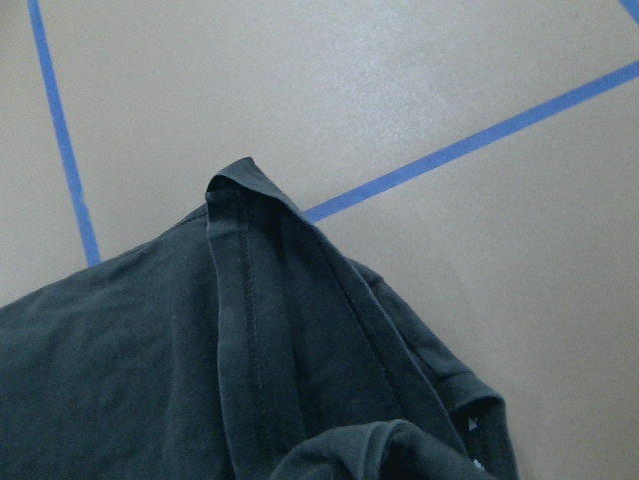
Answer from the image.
Seen from the camera, of the point at x=533, y=17 and the point at x=253, y=194 the further one is the point at x=533, y=17.
Seen from the camera, of the point at x=196, y=230 and the point at x=416, y=378 the further one is the point at x=196, y=230.
Seen from the camera, of the point at x=401, y=112 and the point at x=307, y=266 the further one is the point at x=401, y=112.
As the crow flies, the point at x=253, y=194 to the point at x=322, y=224 is 0.050 m.
The camera is separated from the point at x=322, y=224 by 0.290 m.
